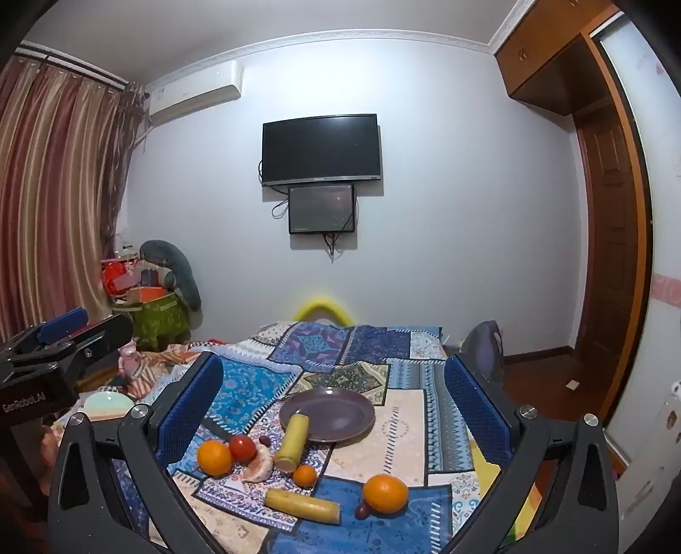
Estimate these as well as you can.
(1) I wonder if the peeled citrus located at x=258, y=465 is further away from the camera than the purple plate located at x=341, y=408. (yes/no)
Solution: no
(2) If you stretched a string from the purple plate located at x=341, y=408 straight to the peeled citrus located at x=258, y=465, how long would it be? (in m) A rough figure will do.
Solution: I get 0.2 m.
(3) Which is closer: the patchwork cloth located at x=409, y=431, the spot at x=425, y=297?
Solution: Closer: the patchwork cloth located at x=409, y=431
(4) Of the red tomato located at x=243, y=447 and the spot at x=421, y=243, which sits deeper in the scene?
Solution: The spot at x=421, y=243 is further away.
(5) Distance of the spot at x=421, y=243 relative to the red tomato located at x=243, y=447? (in m) A rough figure will do.
Solution: I'd say 1.5 m.
(6) Is it more than 3 m from the camera to the spot at x=414, y=95? (yes/no)
Solution: no
